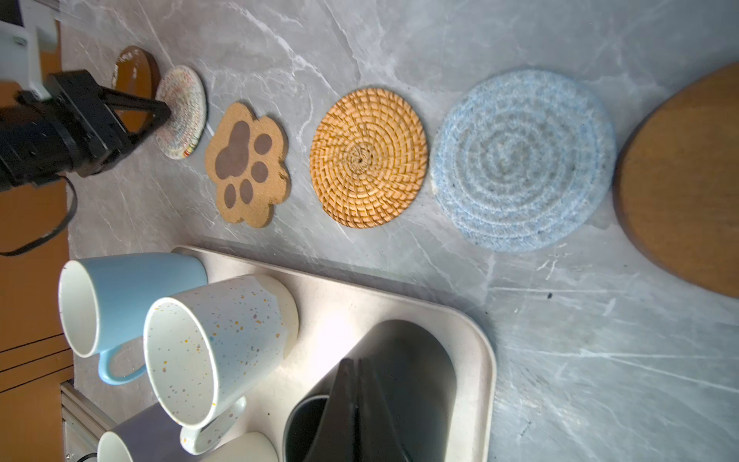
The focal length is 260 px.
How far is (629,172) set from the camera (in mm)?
140

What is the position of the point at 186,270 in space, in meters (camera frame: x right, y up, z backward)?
(-0.199, -0.050, -0.296)

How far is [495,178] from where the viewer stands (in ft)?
0.568

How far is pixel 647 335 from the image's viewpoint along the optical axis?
5.83 inches

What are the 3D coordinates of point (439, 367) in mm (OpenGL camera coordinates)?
(53, -91, -176)

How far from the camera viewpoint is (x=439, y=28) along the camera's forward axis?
0.190 metres

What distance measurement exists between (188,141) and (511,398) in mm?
400

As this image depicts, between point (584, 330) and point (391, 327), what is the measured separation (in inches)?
4.80

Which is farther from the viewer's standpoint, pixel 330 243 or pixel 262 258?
pixel 262 258

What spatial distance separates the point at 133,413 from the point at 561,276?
0.629 m

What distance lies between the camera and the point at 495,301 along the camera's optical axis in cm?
18.2

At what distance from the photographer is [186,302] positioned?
0.181 metres

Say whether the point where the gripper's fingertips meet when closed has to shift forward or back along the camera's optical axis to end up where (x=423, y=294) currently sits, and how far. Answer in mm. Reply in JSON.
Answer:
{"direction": "forward", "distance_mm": 110}

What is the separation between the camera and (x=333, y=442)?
60 millimetres

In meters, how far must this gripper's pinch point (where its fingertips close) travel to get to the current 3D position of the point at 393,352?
0.078

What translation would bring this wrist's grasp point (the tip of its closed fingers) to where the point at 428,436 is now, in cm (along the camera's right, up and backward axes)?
(3.6, -5.3, -3.9)

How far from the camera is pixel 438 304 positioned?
189 mm

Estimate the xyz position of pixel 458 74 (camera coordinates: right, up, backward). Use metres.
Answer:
(0.070, 0.100, -0.186)

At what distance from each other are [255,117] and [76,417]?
2.390 ft

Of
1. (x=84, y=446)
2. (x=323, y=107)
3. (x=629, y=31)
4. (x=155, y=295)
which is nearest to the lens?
(x=629, y=31)

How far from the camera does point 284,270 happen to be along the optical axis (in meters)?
0.244

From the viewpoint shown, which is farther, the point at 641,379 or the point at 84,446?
the point at 84,446

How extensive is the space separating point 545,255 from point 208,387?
0.276 meters

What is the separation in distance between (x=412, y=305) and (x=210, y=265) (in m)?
0.246

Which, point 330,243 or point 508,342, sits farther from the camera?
point 330,243

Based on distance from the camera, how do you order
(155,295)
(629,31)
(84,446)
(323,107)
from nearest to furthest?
(629,31) < (323,107) < (155,295) < (84,446)

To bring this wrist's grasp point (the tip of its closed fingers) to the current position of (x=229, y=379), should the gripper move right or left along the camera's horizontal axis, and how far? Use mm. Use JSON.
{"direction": "left", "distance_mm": 87}
